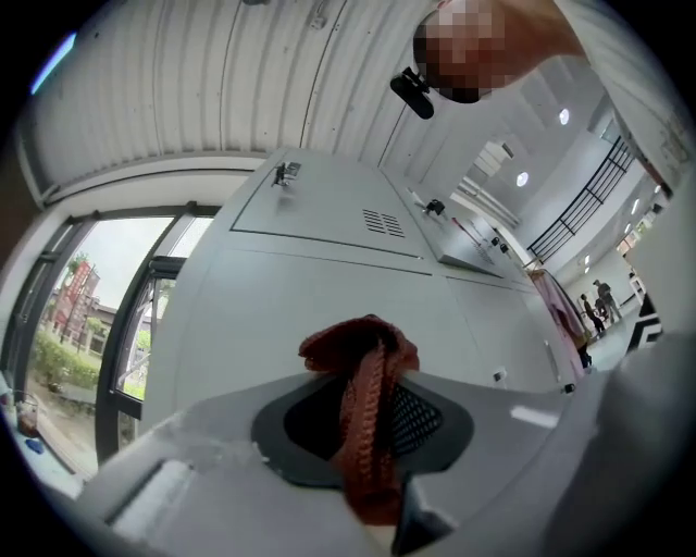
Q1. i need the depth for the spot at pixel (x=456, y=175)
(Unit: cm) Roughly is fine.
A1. about 135 cm

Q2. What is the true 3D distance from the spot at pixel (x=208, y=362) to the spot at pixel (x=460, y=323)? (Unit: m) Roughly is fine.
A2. about 0.24 m

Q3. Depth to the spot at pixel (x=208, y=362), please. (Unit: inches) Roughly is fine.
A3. about 3 in

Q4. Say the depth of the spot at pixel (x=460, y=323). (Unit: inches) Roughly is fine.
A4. about 7 in

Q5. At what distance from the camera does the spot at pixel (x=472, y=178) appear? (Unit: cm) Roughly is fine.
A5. about 120 cm

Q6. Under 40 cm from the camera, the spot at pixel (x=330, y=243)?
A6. yep

